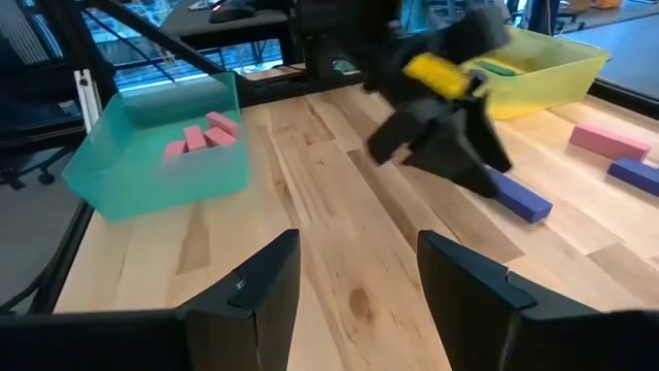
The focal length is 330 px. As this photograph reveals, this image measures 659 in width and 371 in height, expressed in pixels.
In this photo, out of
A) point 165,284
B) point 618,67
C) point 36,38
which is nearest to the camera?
point 165,284

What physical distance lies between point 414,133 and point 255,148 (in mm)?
308

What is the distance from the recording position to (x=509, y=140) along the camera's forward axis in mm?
438

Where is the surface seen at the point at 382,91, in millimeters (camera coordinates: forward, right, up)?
(287, 40, 81)

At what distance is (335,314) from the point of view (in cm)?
26.1

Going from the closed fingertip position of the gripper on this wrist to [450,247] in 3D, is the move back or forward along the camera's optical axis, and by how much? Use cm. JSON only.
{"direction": "back", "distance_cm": 1.9}

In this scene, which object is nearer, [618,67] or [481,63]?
[481,63]

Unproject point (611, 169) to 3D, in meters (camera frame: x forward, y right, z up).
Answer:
(0.364, 0.302, 0.018)

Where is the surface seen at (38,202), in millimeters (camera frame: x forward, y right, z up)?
(1954, -1762, -100)

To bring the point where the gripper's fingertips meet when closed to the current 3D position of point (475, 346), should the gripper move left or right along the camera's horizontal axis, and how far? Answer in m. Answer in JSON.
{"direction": "right", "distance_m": 0.020}

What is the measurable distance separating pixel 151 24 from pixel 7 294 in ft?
5.323

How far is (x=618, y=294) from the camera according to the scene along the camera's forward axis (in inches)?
10.00

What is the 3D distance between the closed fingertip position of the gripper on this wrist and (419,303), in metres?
0.179

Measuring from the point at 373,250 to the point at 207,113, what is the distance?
36.4cm

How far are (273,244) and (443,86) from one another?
0.224m

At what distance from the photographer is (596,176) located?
0.366 m

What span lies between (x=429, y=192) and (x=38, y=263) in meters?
1.934

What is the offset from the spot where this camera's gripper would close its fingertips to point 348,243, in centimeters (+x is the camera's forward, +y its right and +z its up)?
(21.0, 0.1, -3.7)

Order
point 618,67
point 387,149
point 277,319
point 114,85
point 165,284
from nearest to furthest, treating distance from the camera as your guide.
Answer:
point 277,319 → point 387,149 → point 165,284 → point 114,85 → point 618,67

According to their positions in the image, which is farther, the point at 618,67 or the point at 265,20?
the point at 618,67

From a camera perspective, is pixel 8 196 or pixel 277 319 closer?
pixel 277 319

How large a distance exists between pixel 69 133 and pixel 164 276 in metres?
0.393

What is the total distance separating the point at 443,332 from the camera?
0.089 m

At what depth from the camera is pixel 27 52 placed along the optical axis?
1.936 meters

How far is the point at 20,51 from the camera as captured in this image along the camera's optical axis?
1.908 m

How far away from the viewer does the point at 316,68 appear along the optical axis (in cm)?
61.3

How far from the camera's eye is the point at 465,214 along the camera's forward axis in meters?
0.337
